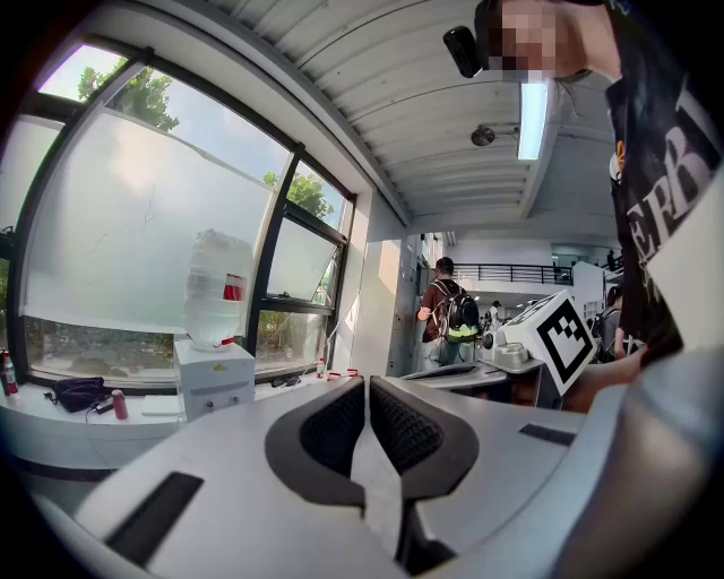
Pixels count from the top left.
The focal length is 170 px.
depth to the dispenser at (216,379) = 47.7 cm
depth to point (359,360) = 167.8 cm
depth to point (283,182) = 124.4 cm
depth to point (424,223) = 277.1 cm
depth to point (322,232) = 169.7 cm
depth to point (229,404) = 52.2 cm
